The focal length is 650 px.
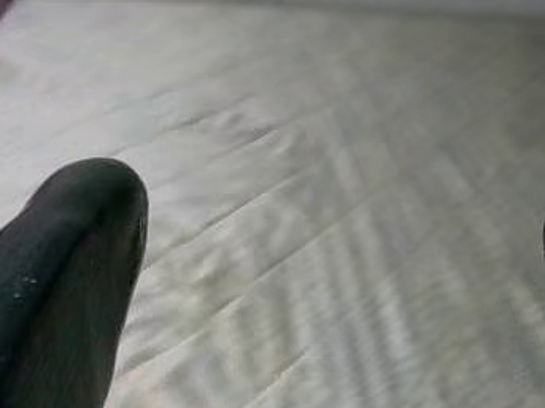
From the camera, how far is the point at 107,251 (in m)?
0.086

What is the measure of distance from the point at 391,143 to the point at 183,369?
48.9cm

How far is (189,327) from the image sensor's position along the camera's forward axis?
607 millimetres

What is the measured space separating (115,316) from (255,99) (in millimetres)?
922

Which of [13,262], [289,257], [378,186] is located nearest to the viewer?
[13,262]

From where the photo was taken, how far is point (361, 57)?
3.879 ft

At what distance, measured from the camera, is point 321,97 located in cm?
102.4

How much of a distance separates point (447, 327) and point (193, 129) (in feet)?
1.497

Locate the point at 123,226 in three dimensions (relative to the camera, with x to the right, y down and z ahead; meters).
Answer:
(-0.021, 0.003, 0.093)

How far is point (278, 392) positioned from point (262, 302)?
107 mm

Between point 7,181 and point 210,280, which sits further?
point 7,181

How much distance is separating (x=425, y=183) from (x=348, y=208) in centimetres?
12.8

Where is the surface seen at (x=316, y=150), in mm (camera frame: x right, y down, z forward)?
(62, -76, 890)

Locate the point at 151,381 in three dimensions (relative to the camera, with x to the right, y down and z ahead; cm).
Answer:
(-10.1, 14.9, 55.6)

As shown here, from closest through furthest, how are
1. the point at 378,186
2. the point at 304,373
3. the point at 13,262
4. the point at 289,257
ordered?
the point at 13,262 → the point at 304,373 → the point at 289,257 → the point at 378,186

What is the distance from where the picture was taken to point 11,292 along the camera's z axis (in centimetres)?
6.7

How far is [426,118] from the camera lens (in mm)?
999

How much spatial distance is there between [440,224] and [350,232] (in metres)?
0.117

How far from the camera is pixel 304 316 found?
2.066ft

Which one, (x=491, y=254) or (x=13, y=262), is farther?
(x=491, y=254)

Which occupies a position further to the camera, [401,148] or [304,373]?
[401,148]

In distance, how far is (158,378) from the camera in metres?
0.560

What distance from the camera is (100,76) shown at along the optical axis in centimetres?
102.1
